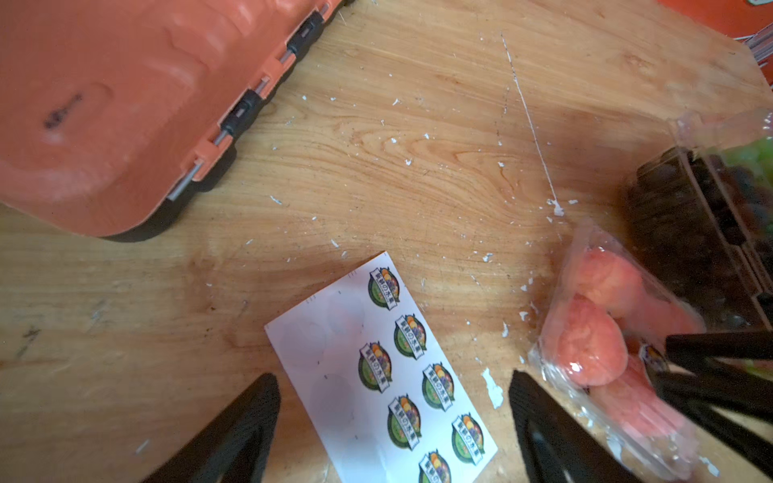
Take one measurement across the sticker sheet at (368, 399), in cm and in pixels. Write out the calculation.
Physical size ≈ 7.4 cm
Opposite edges: (315, 429), (446, 357)
Size in pixels = √((446 − 315)² + (429 − 357)²) = 149 px
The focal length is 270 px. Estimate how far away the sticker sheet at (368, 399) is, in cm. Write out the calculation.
Distance from the camera = focal length × physical size ÷ size in pixels = 270 × 7.4 ÷ 149 = 13.4 cm
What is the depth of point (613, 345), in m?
0.14
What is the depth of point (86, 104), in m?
0.09
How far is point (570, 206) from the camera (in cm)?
22.3
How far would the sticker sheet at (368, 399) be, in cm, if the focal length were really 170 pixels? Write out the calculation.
Distance from the camera = focal length × physical size ÷ size in pixels = 170 × 7.4 ÷ 149 = 8.4 cm
